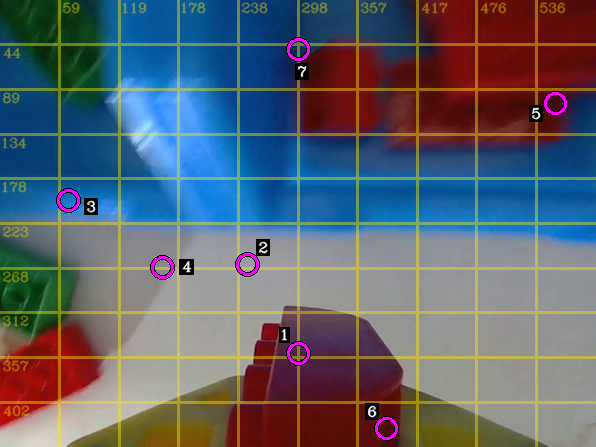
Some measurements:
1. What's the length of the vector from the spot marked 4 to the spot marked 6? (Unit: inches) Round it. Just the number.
7
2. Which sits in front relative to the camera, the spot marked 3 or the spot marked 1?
spot marked 1
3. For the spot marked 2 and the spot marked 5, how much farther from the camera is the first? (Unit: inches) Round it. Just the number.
2
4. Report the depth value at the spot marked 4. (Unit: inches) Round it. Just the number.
9
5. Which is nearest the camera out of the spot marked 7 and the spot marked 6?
spot marked 6
